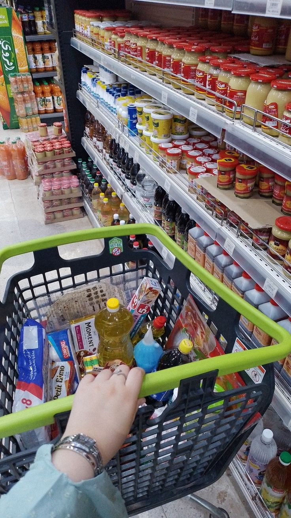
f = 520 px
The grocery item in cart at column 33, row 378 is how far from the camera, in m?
About 1.13 m
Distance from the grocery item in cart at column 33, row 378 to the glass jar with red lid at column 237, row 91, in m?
About 0.87 m
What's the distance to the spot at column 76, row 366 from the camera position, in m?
About 1.30 m
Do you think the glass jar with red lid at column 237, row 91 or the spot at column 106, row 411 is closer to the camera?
The spot at column 106, row 411
